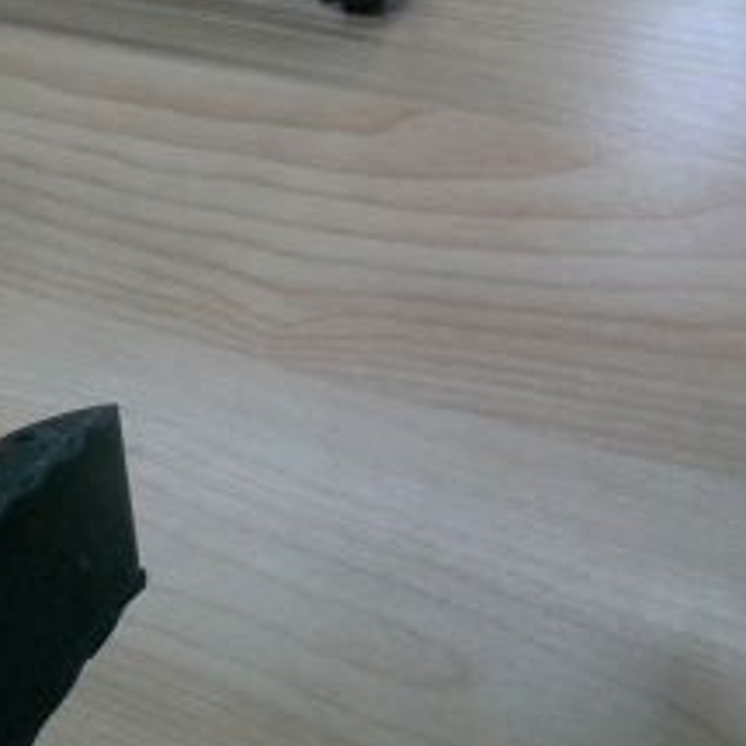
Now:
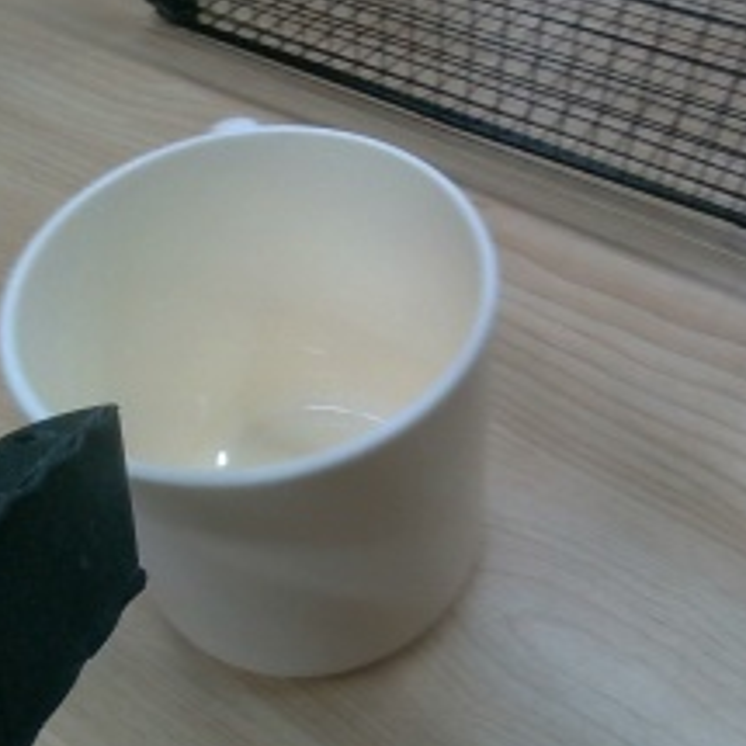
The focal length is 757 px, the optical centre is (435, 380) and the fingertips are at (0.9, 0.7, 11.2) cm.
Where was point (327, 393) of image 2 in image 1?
out of view
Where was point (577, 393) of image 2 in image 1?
[67, 217]
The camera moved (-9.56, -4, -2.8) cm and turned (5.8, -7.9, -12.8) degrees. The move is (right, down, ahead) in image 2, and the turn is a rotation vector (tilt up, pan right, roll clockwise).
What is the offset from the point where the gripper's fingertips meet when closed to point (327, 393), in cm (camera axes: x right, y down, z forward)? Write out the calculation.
Match in image 1: out of view, so can't triangulate
Depth ≈ 20.7 cm
Right of the camera = (x - centre x) × depth / focal length = (327 - 435) × 20.7 / 757 = -3.0 cm
Down from the camera = (y - centre y) × depth / focal length = (393 - 380) × 20.7 / 757 = 0.4 cm
From the fingertips = (right, down, depth) - fingertips = (-3.0, 0.4, 20.7) - (0.9, 0.7, 11.2) = (-3.9, -0.3, 9.5) cm
Between the fingers? no
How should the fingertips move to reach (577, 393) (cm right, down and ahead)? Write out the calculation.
Match in image 1: (67, 217)
Lens distortion: small
Without the rotation = (67, 217) rotated by (-5.8, 7.9, 12.8) degrees = (227, 241)
Shift in x = 227 - 577 = -350 px
Pixels from centre = 227 - 435 = -208 px
Depth = (focal length × move right - pixels from centre × move ahead) / shift = (757 × (-9.56) - (-208) × (-2.8)) / (-350) = (-7236.92 - 582.4) / (-350) = -7819.32 / (-350) = 22.3 cm
Right of the camera = (x - centre x) × depth / focal length = (577 - 435) × 22.3 / 757 = 4.2 cm
Down from the camera = (y - centre y) × depth / focal length = (393 - 380) × 22.3 / 757 = 0.4 cm
From the fingertips = (right, down, depth) - fingertips = (4.2, 0.4, 22.3) - (0.9, 0.7, 11.2) = (3.3, -0.3, 11.1) cm
Between the fingers? no
